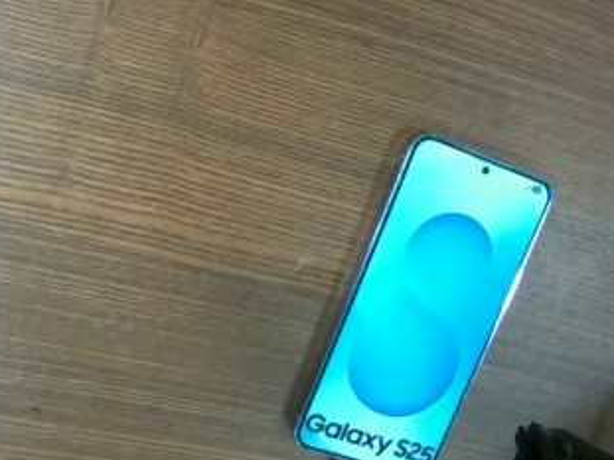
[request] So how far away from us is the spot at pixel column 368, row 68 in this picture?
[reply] around 0.269 m
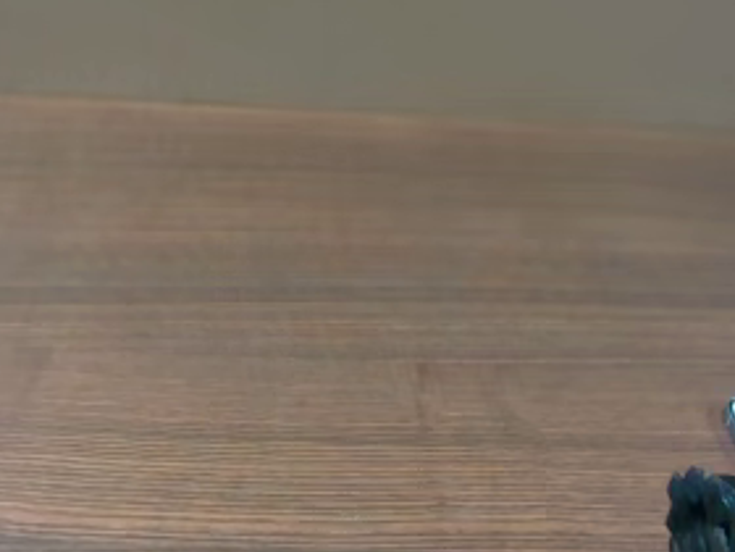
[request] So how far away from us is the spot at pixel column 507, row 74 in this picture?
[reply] around 0.632 m
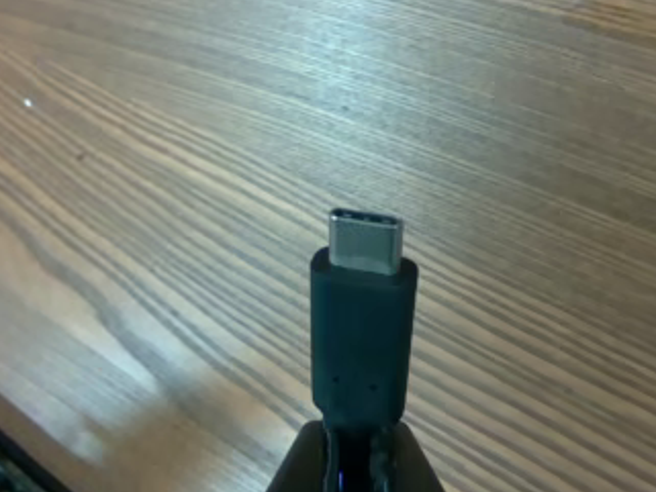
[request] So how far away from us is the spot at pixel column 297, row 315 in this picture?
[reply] around 0.355 m
